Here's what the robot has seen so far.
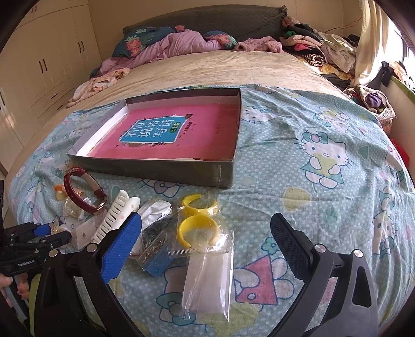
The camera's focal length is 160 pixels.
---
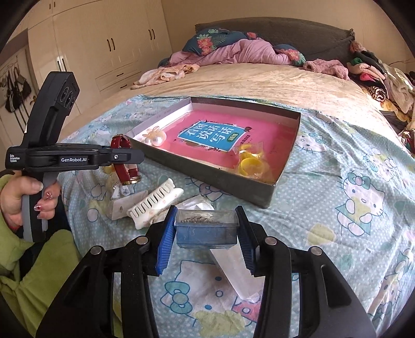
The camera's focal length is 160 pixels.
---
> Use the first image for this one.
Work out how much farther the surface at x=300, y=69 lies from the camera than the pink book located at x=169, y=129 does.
31.8 cm more distance.
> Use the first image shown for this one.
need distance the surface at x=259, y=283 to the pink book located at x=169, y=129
roughly 26.1 cm
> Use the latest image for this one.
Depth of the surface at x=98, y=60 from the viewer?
Depth: 140.8 cm.
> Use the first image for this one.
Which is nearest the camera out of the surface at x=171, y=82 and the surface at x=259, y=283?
The surface at x=259, y=283, by the look of it.
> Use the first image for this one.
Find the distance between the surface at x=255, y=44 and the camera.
The surface at x=255, y=44 sits about 101.5 cm away.
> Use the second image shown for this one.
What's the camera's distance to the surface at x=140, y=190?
23.5 cm or so.
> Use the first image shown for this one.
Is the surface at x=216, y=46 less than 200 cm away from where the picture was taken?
Yes.
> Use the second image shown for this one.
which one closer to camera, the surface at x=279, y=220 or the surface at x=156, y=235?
Going with the surface at x=156, y=235.
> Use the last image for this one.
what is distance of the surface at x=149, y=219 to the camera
Roughly 16.9 cm from the viewpoint.
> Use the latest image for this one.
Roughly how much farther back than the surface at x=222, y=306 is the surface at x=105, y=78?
153.5 cm behind.
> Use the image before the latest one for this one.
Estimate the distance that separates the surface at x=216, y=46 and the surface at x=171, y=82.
~102.2 cm
